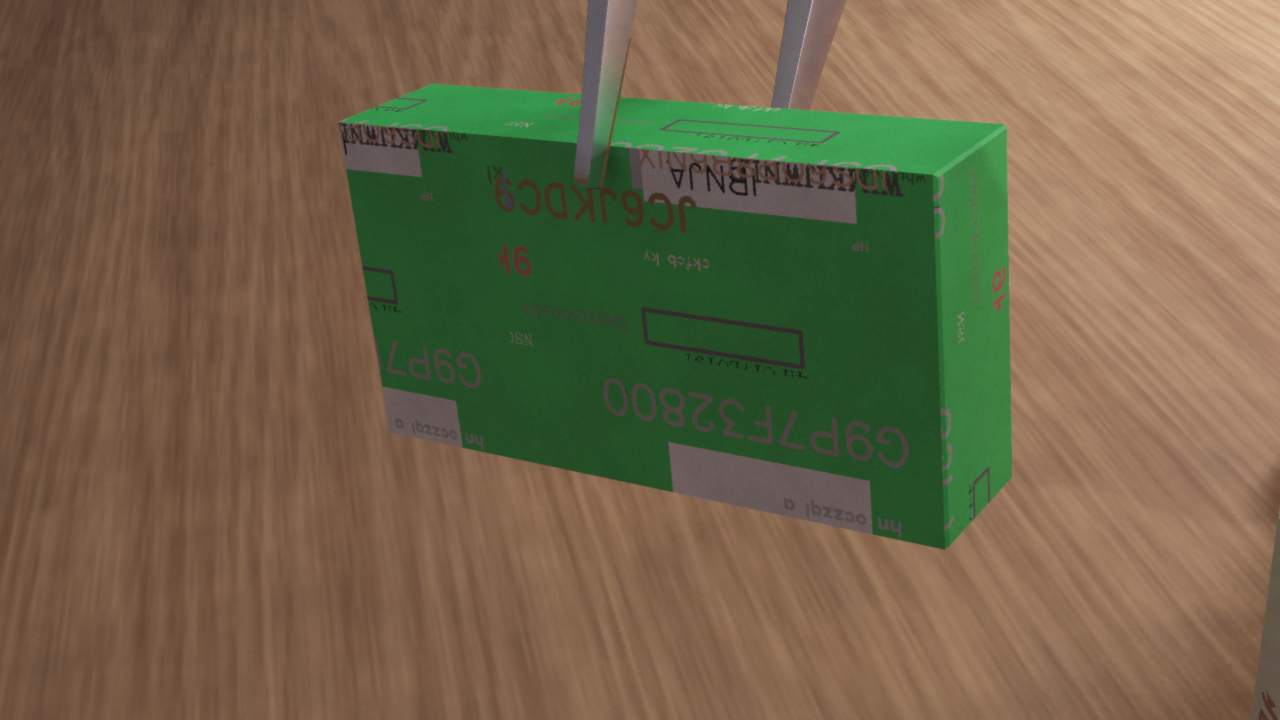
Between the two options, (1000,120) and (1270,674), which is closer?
(1270,674)

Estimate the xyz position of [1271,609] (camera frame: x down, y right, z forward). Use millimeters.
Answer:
(62, 158, 440)

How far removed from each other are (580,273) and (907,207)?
93 millimetres

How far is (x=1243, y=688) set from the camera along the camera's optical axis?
2.001 ft

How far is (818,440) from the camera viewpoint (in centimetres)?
41.4

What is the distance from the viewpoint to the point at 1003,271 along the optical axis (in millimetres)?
410

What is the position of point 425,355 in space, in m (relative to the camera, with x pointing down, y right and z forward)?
(-0.001, -0.058, 0.477)

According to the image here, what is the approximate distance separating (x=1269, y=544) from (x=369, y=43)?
0.799 metres

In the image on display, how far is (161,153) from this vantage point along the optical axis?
1115 mm

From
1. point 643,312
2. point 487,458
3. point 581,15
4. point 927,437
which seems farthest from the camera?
point 581,15

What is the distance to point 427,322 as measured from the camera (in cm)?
47.2

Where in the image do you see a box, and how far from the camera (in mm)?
[698,299], 418 mm

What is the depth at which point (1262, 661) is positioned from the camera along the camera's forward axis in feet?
1.476

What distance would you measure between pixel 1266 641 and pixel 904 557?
0.250 m

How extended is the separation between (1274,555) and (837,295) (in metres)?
0.137

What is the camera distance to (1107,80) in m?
1.116

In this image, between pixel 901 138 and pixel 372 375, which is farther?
pixel 372 375

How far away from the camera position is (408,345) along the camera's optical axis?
0.479 m
